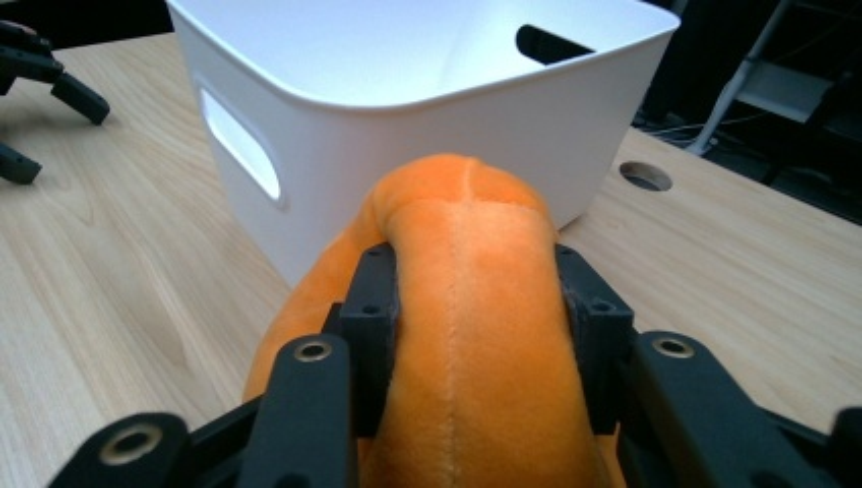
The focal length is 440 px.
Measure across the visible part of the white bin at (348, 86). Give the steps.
Actual size: about 24.4 cm
Edges: (212, 142), (619, 142)
Size in pixels = 619 - 212 = 407 px
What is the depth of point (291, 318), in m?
0.12
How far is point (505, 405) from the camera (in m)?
0.07
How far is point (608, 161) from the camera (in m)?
0.30
